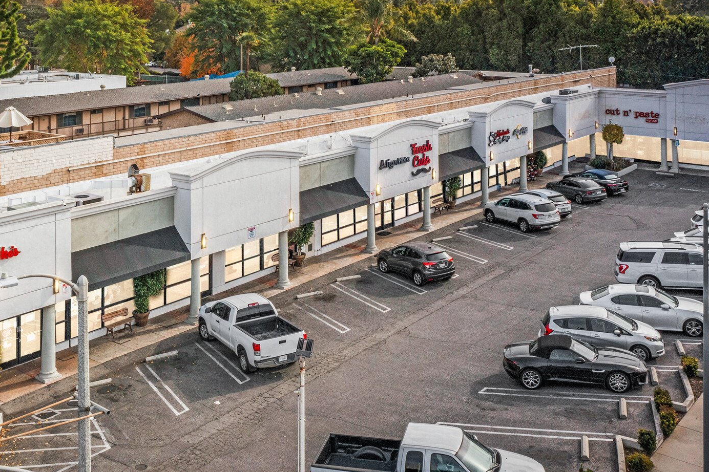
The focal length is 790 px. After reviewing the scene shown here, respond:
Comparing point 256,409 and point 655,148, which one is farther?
point 655,148

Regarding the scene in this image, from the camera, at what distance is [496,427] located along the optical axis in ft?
75.6

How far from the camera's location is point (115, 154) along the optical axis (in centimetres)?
3292

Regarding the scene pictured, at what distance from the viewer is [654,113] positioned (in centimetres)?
5954

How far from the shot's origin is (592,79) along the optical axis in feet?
225

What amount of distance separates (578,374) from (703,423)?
176 inches

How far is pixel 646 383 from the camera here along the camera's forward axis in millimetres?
26162

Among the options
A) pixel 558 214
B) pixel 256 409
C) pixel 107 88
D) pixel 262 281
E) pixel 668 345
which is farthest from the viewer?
pixel 107 88

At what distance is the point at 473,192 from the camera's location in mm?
51035

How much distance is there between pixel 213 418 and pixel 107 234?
8.53 metres

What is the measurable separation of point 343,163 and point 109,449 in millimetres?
20070

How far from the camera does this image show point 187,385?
2560 centimetres

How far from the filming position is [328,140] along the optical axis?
3959cm

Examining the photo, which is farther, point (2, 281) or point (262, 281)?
point (262, 281)

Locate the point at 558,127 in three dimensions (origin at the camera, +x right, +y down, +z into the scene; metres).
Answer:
(14.19, -7.53, 56.36)

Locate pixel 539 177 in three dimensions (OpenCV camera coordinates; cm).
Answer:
(1295, -408, 5644)

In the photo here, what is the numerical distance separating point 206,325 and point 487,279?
1405 centimetres

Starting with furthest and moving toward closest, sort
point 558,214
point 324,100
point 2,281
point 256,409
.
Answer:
1. point 324,100
2. point 558,214
3. point 256,409
4. point 2,281

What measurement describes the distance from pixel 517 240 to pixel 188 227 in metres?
20.0

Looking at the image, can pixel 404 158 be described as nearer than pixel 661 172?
Yes

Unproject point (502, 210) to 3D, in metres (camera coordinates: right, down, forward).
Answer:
(8.34, -1.41, 45.17)

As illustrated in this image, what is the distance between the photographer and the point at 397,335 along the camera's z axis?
99.0 feet

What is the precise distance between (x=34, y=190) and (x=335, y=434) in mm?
18020
